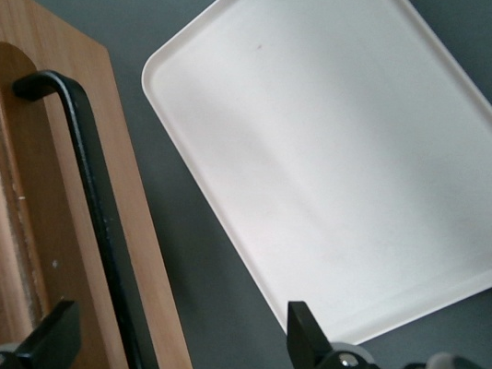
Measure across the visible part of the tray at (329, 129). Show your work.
Actual size ≈ 27.9 cm
Opposite edges: (218, 217), (463, 73)
Apparent size = √((463 - 218)² + (217 - 73)²) = 284 px
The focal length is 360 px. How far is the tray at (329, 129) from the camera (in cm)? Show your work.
Depth = focal length × actual size / apparent size = 360 × 27.9 / 284 = 35.4 cm
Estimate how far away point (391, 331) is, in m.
0.353
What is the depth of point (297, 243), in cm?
38.2
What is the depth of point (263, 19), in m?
0.392
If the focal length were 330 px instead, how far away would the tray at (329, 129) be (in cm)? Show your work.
Depth = focal length × actual size / apparent size = 330 × 27.9 / 284 = 32.4 cm
